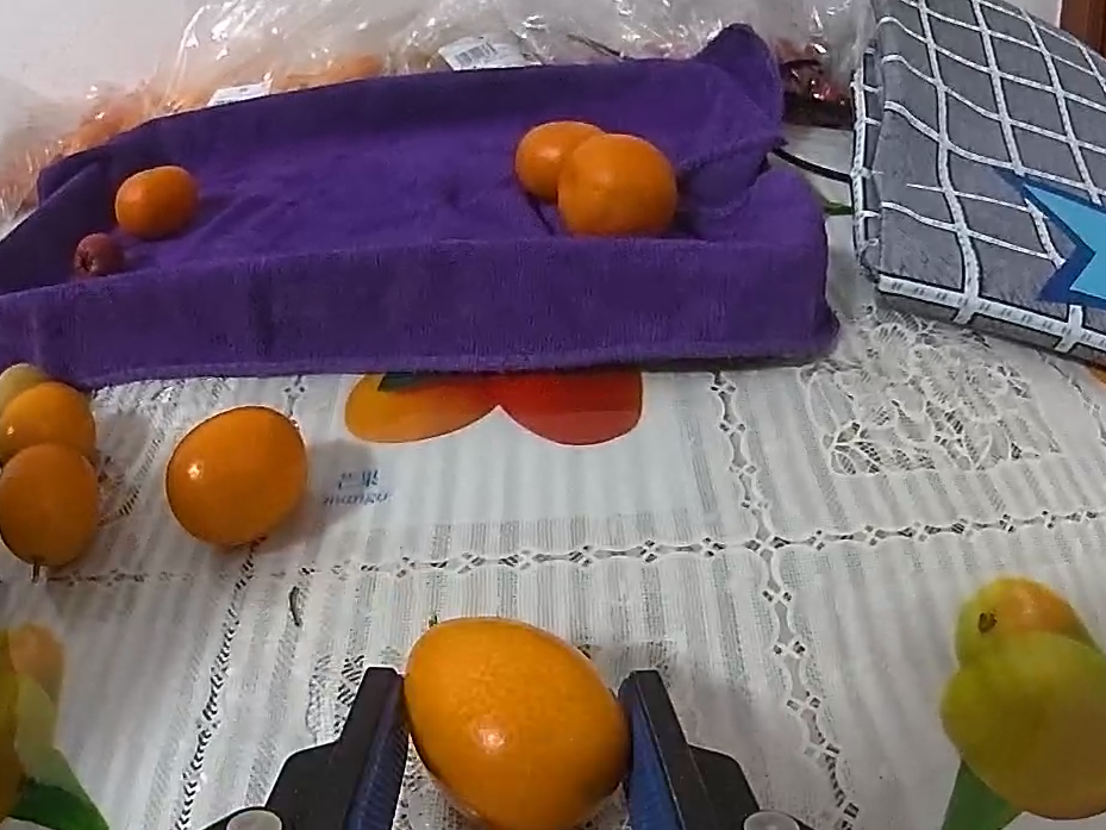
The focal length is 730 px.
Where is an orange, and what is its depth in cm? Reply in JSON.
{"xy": [520, 728], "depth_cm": 9.7}
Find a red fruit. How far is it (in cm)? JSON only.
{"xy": [560, 406], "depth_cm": 19.5}
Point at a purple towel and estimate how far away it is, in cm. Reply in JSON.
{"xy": [454, 282], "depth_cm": 19.4}
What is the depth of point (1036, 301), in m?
0.18
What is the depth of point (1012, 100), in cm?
26.7
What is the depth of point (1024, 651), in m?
0.13
